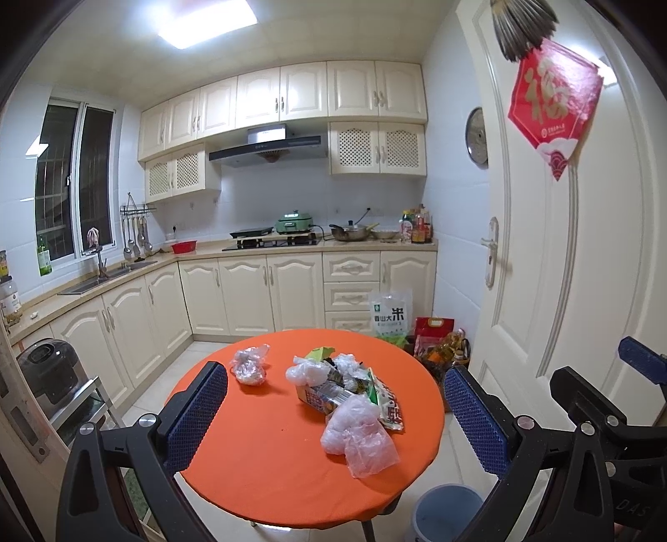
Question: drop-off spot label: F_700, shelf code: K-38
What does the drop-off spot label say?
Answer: The drop-off spot label is F_700.

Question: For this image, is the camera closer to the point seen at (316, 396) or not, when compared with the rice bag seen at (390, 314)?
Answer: Yes

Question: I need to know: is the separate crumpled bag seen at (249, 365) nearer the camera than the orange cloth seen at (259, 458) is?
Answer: No

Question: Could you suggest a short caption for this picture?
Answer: Plastic bags on a kitchen table

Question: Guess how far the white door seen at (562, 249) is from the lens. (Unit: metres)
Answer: Relative to the camera, the white door seen at (562, 249) sits at a depth of 0.44m.

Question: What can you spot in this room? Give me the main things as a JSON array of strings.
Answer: ["round table", "plastic bags", "cabinets", "range hood", "stove", "green pot", "pan", "sink", "window", "hanging utensils", "bottles", "door", "red hanging decoration", "bucket", "ceiling light", "gripper arms"]

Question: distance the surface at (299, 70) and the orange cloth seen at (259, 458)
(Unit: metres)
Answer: The estimated distance from the orange cloth seen at (259, 458) to the surface at (299, 70) is 2.39m.

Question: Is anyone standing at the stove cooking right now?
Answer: No, there is nobody at the stove.

